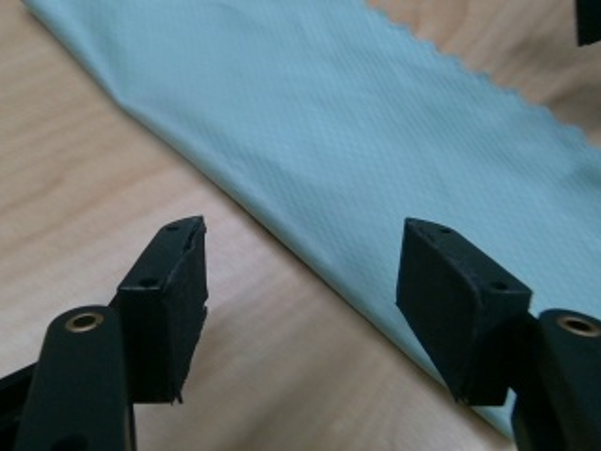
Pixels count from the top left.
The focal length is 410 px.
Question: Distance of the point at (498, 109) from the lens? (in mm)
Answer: 177 mm

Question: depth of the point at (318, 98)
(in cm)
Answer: 16.8 cm

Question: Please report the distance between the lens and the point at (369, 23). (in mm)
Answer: 199 mm

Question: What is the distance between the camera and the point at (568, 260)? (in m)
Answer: 0.143 m

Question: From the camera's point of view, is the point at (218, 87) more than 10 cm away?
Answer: Yes

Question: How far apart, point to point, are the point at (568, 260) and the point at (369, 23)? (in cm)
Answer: 13.5 cm

